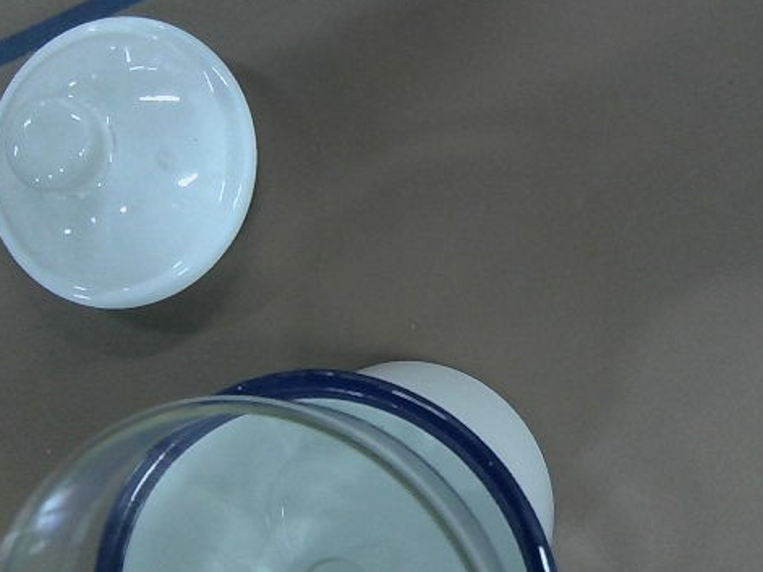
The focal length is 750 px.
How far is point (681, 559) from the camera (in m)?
0.25
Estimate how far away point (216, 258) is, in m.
0.27
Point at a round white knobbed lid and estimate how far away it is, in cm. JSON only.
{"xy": [120, 151], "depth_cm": 26.4}
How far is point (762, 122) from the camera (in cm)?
25.2
